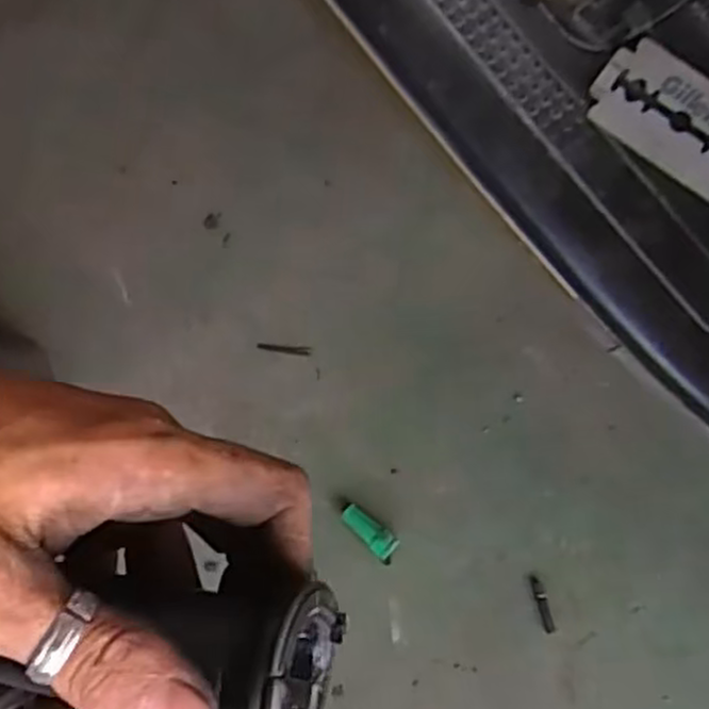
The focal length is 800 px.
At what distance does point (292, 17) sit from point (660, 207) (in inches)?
15.30

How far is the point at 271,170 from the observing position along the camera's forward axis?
50.0cm

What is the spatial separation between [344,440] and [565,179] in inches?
11.22

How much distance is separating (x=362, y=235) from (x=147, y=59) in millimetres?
193

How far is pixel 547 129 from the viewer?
0.615 ft

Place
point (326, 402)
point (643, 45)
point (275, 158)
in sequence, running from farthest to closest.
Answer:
point (275, 158) > point (326, 402) > point (643, 45)

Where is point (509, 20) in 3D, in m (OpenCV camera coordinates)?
(0.037, -0.080, 0.189)

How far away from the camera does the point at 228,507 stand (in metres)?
0.202

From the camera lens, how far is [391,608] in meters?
0.431

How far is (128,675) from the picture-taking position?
174 mm

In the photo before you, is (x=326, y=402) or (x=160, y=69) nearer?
(x=326, y=402)

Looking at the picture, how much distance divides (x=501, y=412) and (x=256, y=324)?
0.498 feet

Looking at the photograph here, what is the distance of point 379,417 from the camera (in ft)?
1.501

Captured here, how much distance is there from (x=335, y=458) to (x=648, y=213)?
0.946ft

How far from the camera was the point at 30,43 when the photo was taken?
0.528 metres

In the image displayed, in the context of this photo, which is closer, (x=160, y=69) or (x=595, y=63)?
(x=595, y=63)

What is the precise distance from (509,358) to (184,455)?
0.995ft

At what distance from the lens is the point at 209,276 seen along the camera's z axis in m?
0.478

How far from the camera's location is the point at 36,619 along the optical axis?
0.171 meters

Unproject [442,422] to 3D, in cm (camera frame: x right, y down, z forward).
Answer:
(5.0, 3.9, 45.7)

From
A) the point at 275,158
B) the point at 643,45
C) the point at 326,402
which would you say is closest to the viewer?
the point at 643,45

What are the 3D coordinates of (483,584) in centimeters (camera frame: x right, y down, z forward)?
(7.0, 12.5, 43.3)

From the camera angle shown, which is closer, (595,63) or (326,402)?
(595,63)
